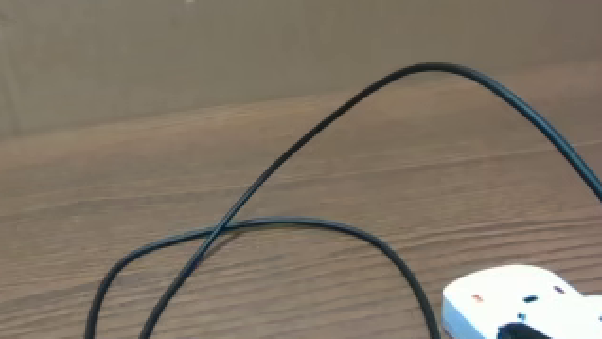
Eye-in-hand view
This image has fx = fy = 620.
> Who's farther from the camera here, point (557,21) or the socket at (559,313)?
point (557,21)
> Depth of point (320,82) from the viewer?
0.642 metres
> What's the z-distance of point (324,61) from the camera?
0.632 metres
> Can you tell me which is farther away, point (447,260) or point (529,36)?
point (529,36)
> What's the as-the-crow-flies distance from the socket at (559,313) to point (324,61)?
0.393 metres
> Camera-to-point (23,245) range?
0.433 metres
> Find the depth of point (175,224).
0.448 metres
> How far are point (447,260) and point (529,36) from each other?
0.350 metres
